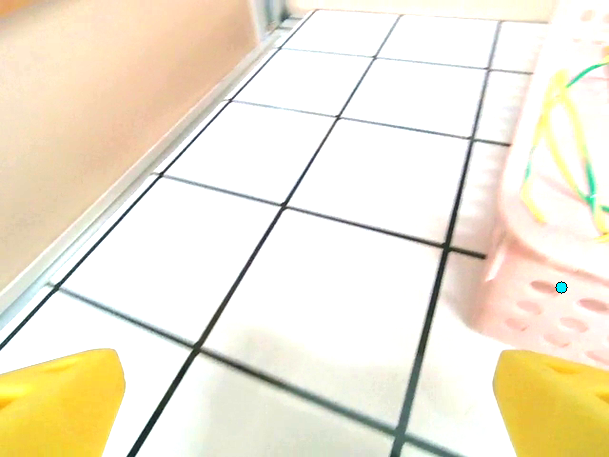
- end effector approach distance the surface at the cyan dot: 3 cm.
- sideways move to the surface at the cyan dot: 8 cm to the right.
